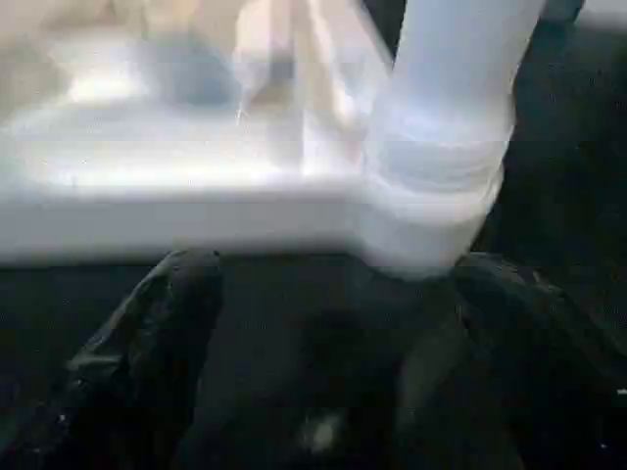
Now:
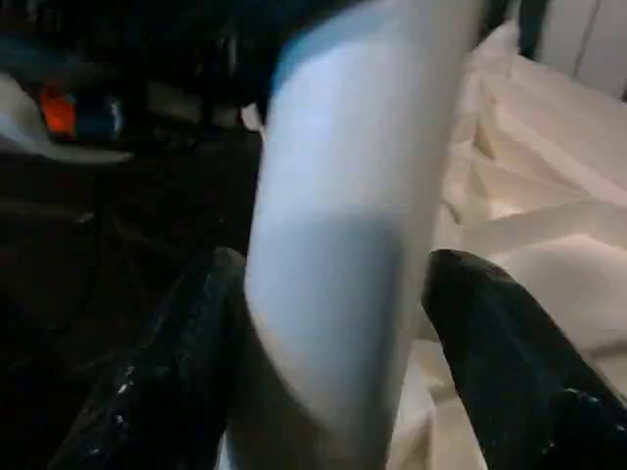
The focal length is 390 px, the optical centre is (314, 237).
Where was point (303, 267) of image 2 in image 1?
out of view
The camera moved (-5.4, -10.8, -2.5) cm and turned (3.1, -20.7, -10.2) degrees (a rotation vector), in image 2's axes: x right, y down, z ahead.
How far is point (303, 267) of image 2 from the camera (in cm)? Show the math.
Same point in image 1: out of view, so can't triangulate
Depth by eye ≈ 7.5 cm
